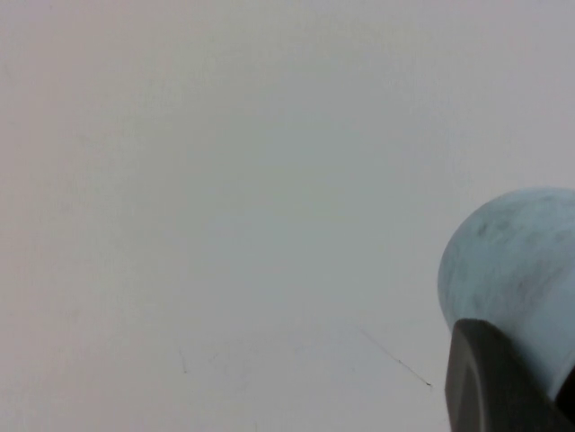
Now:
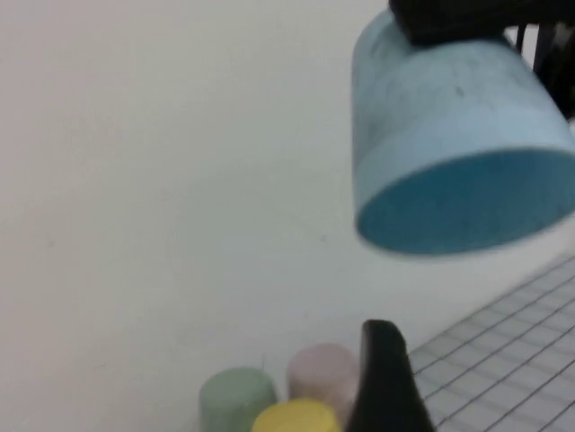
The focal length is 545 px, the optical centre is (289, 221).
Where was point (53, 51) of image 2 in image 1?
[198, 220]
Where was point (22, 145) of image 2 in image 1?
[162, 295]
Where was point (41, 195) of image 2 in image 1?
[170, 339]
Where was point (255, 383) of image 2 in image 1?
out of view
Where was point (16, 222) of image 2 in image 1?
[145, 361]
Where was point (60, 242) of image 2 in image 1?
[178, 382]
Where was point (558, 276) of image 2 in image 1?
out of view
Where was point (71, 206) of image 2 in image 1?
[192, 350]
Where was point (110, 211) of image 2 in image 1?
[224, 356]
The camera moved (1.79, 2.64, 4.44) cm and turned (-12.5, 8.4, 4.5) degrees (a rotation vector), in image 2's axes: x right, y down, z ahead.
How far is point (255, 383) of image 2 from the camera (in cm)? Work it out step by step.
Match in image 1: out of view, so can't triangulate
Estimated depth ~ 41.6 cm
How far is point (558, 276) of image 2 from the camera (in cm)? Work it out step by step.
Match in image 1: out of view, so can't triangulate
Estimated depth ~ 83.8 cm
